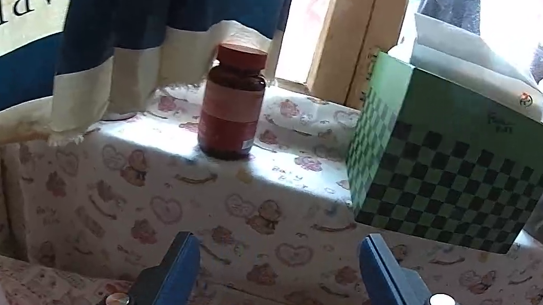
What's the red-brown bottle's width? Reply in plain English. 0.053 meters wide.
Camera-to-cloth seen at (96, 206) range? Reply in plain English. 0.316 meters or so.
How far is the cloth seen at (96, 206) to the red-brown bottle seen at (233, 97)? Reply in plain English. My estimate is 0.198 meters.
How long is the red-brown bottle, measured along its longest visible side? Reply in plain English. Roughly 0.105 meters at its longest.
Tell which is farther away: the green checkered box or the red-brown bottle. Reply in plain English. That's the red-brown bottle.
